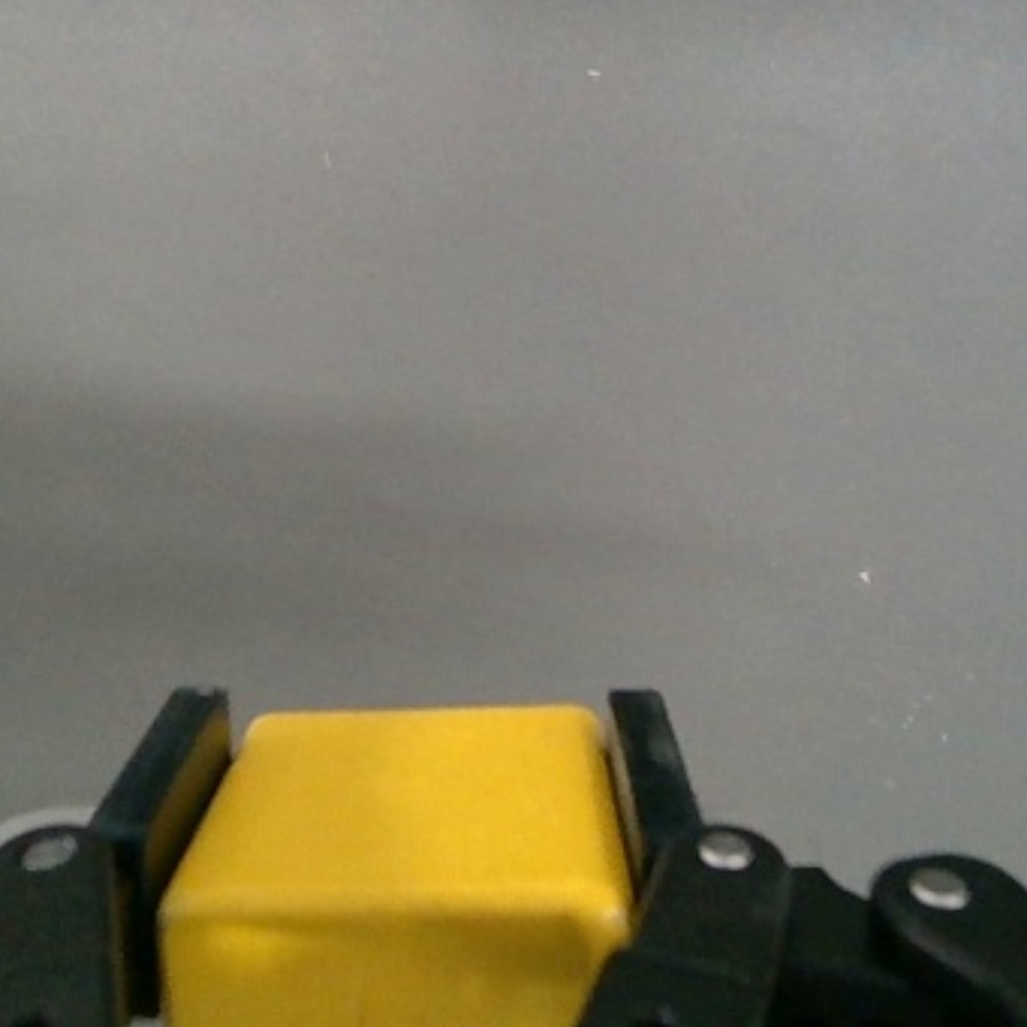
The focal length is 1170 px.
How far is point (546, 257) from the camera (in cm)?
53.2
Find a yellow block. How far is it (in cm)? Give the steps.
Location: (396, 899)
Edge pixels: (170, 889), (627, 889)
Apparent span = 627 - 170 = 457 px
Real span: about 4.7 cm
Distance = focal length * real span / apparent span = 1170 * 4.7 / 457 = 12.0 cm
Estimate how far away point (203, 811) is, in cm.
14.6
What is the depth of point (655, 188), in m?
0.52
